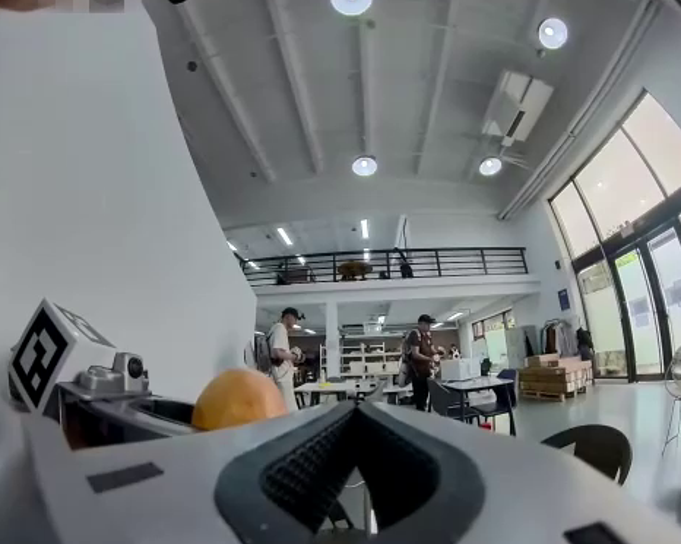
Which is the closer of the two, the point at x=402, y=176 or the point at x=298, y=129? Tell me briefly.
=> It looks like the point at x=298, y=129 is nearer.
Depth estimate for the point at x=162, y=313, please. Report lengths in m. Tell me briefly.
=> The depth is 1.43 metres.
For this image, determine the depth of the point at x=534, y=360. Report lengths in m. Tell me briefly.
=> The depth is 3.05 metres.
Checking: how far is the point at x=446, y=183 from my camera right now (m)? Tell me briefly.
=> The camera is 5.48 metres from the point at x=446, y=183.
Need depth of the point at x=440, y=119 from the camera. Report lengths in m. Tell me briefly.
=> It's roughly 4.05 metres from the lens.
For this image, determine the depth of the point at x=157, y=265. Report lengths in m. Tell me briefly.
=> 1.41 metres or so.
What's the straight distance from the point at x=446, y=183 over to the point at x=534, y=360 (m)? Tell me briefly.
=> roughly 4.78 metres
